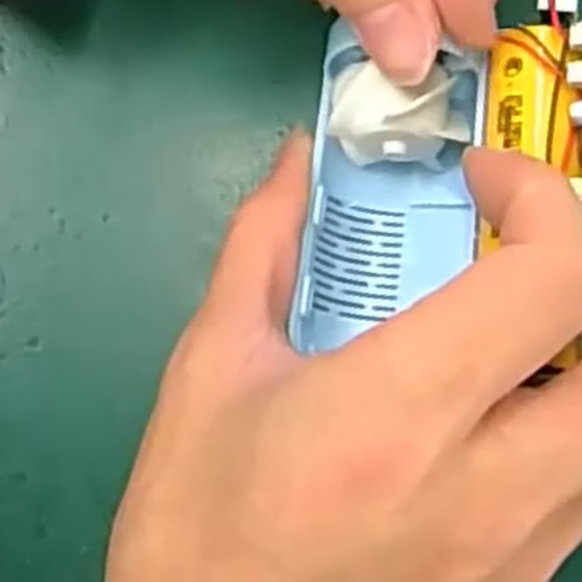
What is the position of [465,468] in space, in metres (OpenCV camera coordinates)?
(0.029, 0.028, 0.176)

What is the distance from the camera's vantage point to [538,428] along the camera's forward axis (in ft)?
0.586

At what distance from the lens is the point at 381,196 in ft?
0.792

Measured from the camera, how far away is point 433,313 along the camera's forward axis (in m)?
0.174

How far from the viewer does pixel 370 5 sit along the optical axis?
20.2 centimetres

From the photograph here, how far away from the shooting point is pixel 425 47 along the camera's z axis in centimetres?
20.4

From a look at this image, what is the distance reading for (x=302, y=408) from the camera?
0.177 metres

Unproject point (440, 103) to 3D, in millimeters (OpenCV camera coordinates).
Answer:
(31, -40, 218)

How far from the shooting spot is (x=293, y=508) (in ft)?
0.586

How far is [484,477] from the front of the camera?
177mm

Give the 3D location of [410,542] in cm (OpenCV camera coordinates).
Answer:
(2.0, 4.0, 17.8)

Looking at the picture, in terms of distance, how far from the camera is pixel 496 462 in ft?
0.581

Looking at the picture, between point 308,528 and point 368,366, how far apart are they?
0.028 meters
